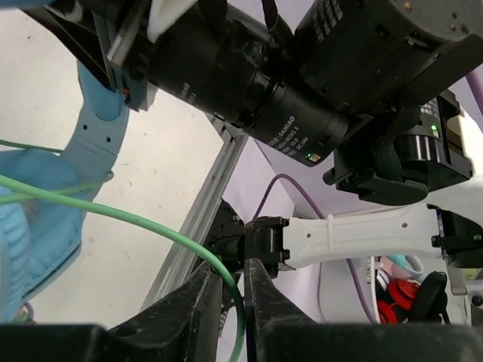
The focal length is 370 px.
If the headphones near (x=37, y=229) were slid left in the camera's view with the gripper held still, would the two get closer?
No

If this photo were turned upside down, which would then appear higher in it: the padded earcup near (x=52, y=170) or the headphones near (x=37, y=229)?
The headphones

Where would you grab the headphones near (x=37, y=229), its left or right side, to pull it out toward the nearest side edge of the image?
Left

To tow the padded earcup near (x=52, y=170) toward the nearer side edge of the picture, do you pull it right?
No

To turn away from the padded earcup near (x=52, y=170), should the wrist camera pan right or left?
Right

